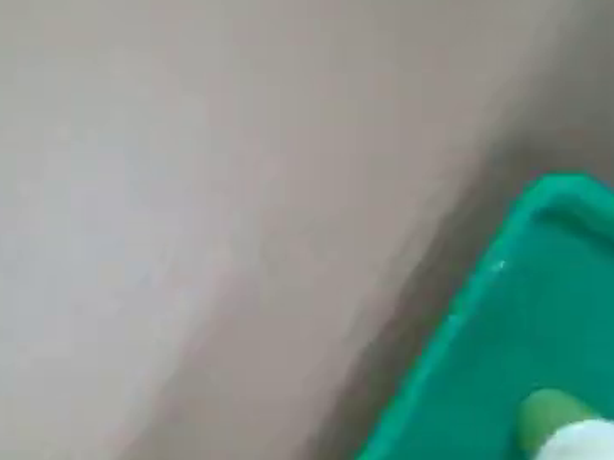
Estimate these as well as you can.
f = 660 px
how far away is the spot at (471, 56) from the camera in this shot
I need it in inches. 18.0
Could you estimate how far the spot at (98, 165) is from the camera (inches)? 18.7
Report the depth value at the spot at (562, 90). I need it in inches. 18.0
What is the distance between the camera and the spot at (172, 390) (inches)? 19.0
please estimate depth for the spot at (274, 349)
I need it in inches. 18.9
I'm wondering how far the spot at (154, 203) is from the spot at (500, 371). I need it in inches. 11.0
